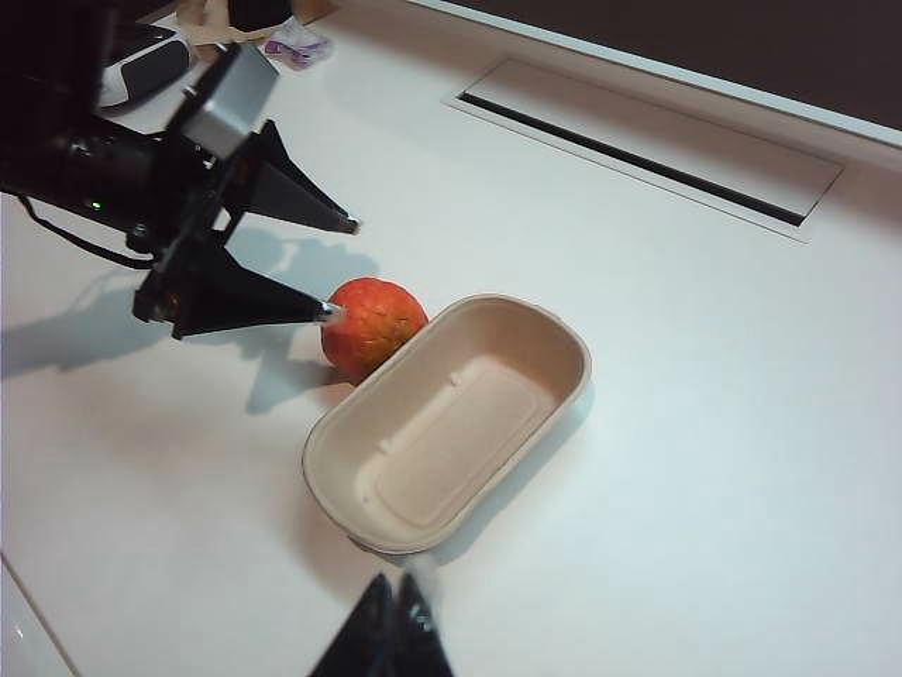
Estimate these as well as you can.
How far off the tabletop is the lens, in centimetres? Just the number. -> 37.7
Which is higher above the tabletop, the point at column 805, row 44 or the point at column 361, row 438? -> point at column 805, row 44
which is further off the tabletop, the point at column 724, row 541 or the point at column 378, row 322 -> point at column 378, row 322
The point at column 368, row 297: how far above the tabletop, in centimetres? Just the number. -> 7.2
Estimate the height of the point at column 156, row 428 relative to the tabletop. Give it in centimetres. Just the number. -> 0.0
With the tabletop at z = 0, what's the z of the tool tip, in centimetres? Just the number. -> 28.1
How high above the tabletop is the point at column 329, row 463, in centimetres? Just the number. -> 3.4
